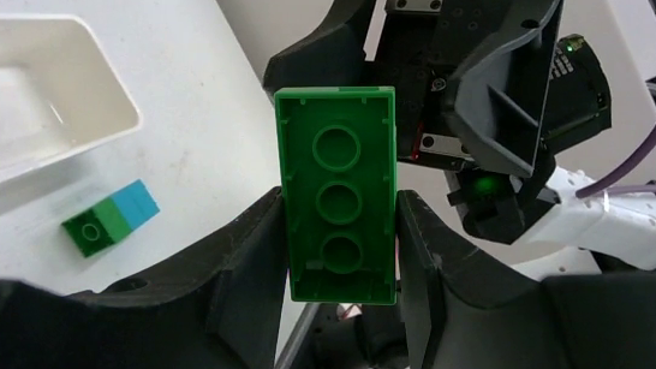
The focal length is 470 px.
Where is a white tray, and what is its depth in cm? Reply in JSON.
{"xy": [55, 100], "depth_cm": 36.8}
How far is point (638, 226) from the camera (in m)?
0.409
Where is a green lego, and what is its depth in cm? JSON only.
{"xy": [335, 130], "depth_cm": 13.3}
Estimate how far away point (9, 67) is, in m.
0.346
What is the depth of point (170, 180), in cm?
46.1
